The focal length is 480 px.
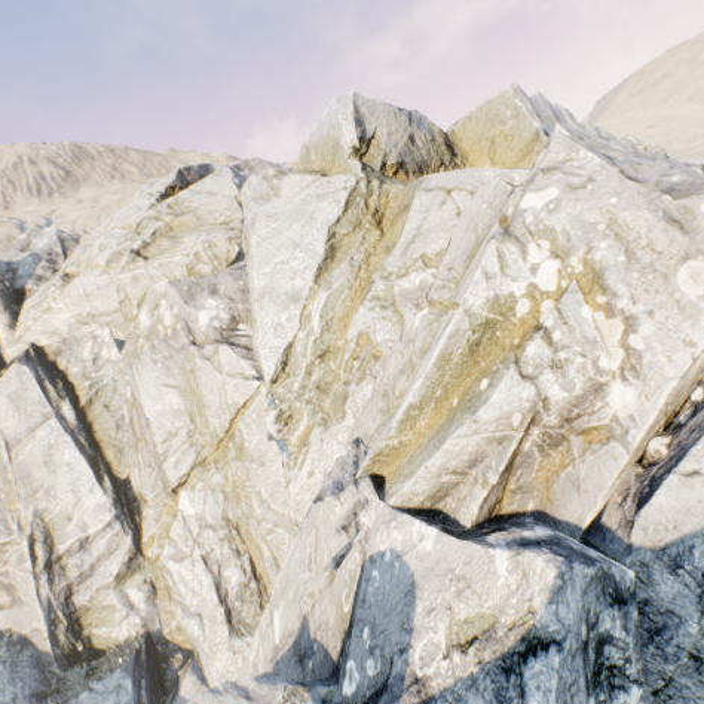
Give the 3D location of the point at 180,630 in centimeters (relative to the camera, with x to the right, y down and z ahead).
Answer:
(-629, 1023, 1793)

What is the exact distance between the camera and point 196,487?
54.3 feet

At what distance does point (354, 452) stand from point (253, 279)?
7.61m

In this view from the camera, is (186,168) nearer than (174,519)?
No

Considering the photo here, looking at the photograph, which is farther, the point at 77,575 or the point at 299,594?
the point at 77,575

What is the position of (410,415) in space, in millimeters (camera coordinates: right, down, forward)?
(1157, 1227, 9289)

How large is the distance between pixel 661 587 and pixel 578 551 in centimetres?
100

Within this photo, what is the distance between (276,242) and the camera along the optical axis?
16.4 m

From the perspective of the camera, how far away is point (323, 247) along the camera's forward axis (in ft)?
50.9

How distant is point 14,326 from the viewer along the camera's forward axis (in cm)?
2326

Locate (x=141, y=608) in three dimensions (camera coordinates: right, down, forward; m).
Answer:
(-8.11, 9.90, 18.90)

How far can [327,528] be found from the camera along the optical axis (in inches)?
395

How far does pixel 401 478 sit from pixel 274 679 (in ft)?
12.4

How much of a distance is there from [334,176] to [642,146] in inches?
363

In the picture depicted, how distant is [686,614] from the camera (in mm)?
5383

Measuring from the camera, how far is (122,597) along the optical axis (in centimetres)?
1905

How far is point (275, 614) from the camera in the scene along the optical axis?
11.1 metres

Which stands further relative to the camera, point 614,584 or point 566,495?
point 566,495

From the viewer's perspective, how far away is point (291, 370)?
14938mm

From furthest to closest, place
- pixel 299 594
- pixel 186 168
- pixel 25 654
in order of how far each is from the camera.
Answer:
1. pixel 186 168
2. pixel 25 654
3. pixel 299 594

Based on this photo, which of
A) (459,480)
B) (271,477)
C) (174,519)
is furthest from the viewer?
(174,519)

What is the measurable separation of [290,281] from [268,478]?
20.6 ft

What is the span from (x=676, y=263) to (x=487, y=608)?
5.40 m
